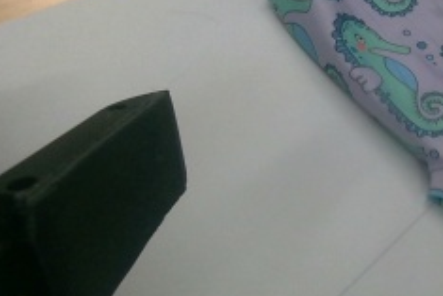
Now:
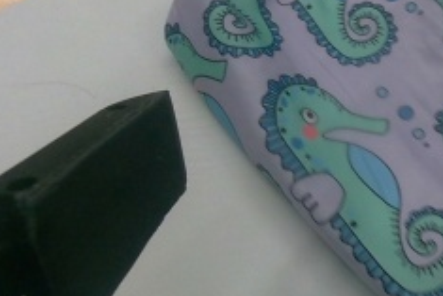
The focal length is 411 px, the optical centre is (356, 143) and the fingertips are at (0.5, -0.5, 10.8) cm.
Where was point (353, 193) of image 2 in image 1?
[388, 80]
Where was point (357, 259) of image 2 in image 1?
[390, 111]
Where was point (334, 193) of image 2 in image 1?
[376, 78]
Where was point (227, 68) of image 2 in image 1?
[311, 3]
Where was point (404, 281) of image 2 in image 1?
[419, 124]
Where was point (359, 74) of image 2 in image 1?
[391, 21]
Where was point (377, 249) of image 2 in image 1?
[403, 108]
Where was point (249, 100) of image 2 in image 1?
[325, 22]
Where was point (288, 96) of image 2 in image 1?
[348, 24]
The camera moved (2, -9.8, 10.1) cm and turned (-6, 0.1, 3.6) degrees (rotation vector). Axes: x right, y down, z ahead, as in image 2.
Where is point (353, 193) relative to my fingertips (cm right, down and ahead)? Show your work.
Same point in image 1: (388, 80)
Lens distortion: small
Corrected for the turn = (388, 80) rotated by (6, -0.1, -3.6) degrees = (383, 33)
Disparity in y = 33 − 193 = -160 px
Pixels from centre = 33 − 143 = -110 px
Depth = (focal length × move down − pixels from centre × move ahead) ÷ disparity = (411 × (-9.8) − (-110) × 10.1) ÷ (-160) = (-4027.8 − (-1111)) ÷ (-160) = -2916.8 ÷ (-160) = 18.2 cm
Right of the camera = (x − centre x) × depth ÷ focal length = (353 − 356) × 18.2 ÷ 411 = -0.1 cm
Down from the camera = (y − centre y) × depth ÷ focal length = (193 − 143) × 18.2 ÷ 411 = 2.2 cm
Offset = (right, down, depth) − fingertips = (-0.1, 2.2, 18.2) − (0.5, -0.5, 10.8) = (-0.6, 2.7, 7.4) cm
Between the fingers? no
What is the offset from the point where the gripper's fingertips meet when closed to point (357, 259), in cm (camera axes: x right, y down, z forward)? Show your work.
Same point in image 1: (390, 111)
Lens distortion: small
Corrected for the turn = (390, 111) rotated by (6, -0.1, -3.6) degrees = (386, 65)
Disparity in y = 65 − 259 = -194 px
Pixels from centre = 65 − 143 = -78 px
Depth = (focal length × move down − pixels from centre × move ahead) ÷ disparity = (411 × (-9.8) − (-78) × 10.1) ÷ (-194) = (-4027.8 − (-787.8)) ÷ (-194) = -3240 ÷ (-194) = 16.7 cm
Right of the camera = (x − centre x) × depth ÷ focal length = (357 − 356) × 16.7 ÷ 411 = 0.0 cm
Down from the camera = (y − centre y) × depth ÷ focal length = (259 − 143) × 16.7 ÷ 411 = 4.7 cm
Offset = (right, down, depth) − fingertips = (0.0, 4.7, 16.7) − (0.5, -0.5, 10.8) = (-0.5, 5.2, 5.9) cm
Between the fingers? no
